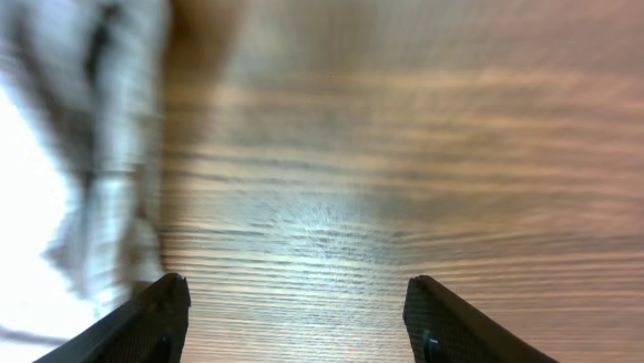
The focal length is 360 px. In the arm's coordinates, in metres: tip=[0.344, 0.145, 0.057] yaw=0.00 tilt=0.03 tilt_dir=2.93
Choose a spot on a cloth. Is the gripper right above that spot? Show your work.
Cloth: at (51, 109)
Where the gripper would land: (302, 174)
Offset right in the picture: about -0.106 m
Offset up in the picture: about 0.029 m
Picture right, in the arm's axes = (cos(yaw), sin(yaw)) = (cos(0.00), sin(0.00)) = (1.000, 0.000)
Picture up, in the arm's axes = (-sin(yaw), cos(yaw)) = (0.000, 1.000)
Move = offset right * picture right + offset up * picture up = -0.106 * (1.000, 0.000) + 0.029 * (0.000, 1.000) = (-0.106, 0.029) m
Target = tip + move = (0.344, 0.145) + (-0.106, 0.029) = (0.238, 0.174) m
Length of the move = sqrt((-0.106)^2 + 0.029^2) = 0.110 m
Lined up (within 0.02 m)? 0.110 >= 0.02, so no
